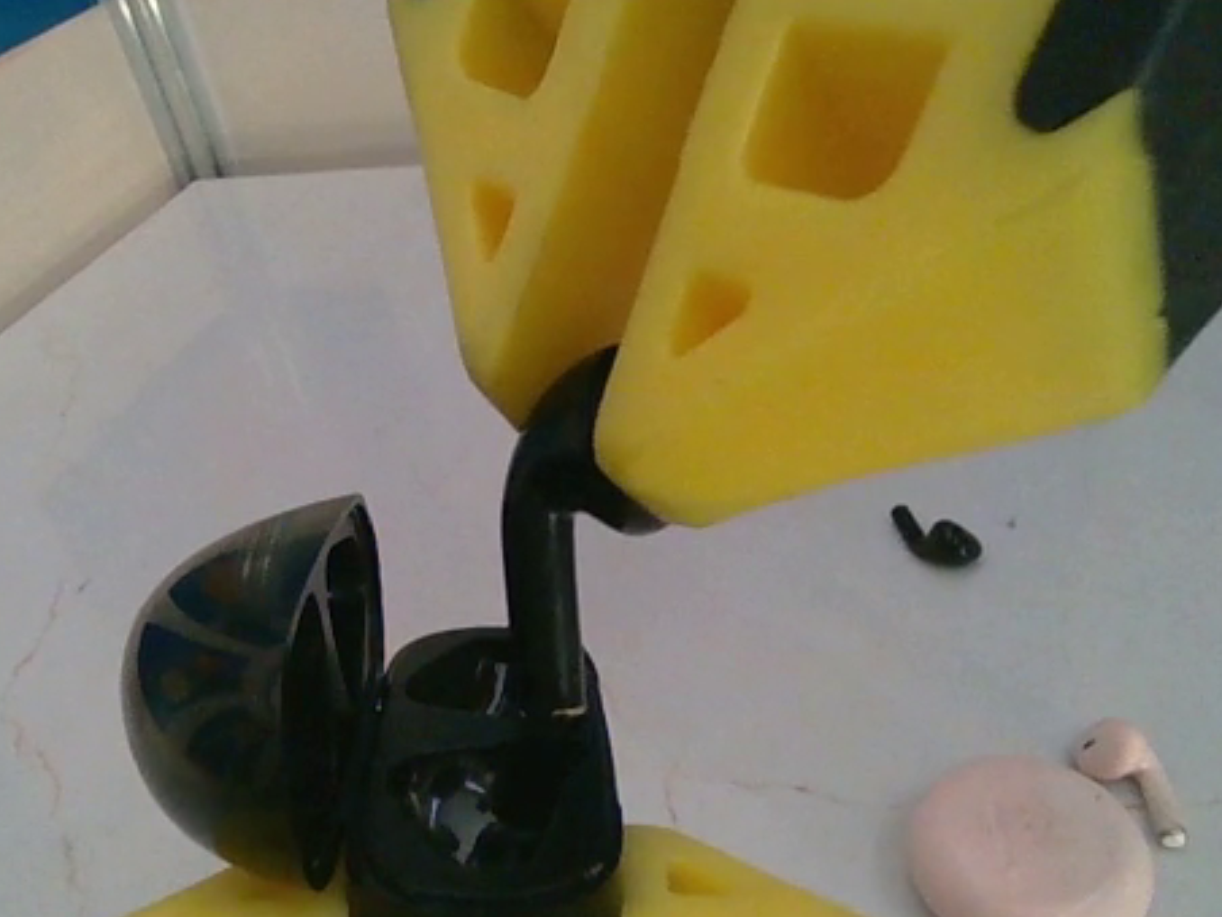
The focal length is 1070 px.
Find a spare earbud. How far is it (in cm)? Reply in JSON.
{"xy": [934, 536], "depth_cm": 32.7}
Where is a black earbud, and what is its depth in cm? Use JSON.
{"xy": [544, 566], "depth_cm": 8.5}
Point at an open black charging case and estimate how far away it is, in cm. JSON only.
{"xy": [463, 799], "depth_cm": 7.9}
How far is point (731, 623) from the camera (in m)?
0.329
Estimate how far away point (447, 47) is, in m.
0.086
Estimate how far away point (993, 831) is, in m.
0.237
